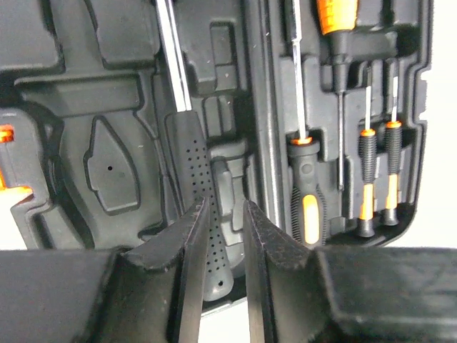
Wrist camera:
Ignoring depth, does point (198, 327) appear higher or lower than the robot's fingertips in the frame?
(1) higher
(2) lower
(2) lower

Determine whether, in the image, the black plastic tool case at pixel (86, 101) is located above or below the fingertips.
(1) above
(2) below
(1) above

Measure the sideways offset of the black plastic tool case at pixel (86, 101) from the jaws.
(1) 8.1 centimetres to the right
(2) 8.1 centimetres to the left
(2) 8.1 centimetres to the left

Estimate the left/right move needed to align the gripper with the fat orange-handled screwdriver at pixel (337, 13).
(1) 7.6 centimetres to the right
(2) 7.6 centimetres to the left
(1) 7.6 centimetres to the right

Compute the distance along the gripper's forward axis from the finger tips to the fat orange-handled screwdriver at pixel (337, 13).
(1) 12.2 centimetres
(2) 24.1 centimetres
(1) 12.2 centimetres

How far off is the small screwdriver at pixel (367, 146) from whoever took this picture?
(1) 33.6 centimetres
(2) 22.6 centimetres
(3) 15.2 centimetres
(2) 22.6 centimetres

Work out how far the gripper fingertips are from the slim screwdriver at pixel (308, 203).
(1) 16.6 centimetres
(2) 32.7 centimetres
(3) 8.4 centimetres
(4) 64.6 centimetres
(3) 8.4 centimetres

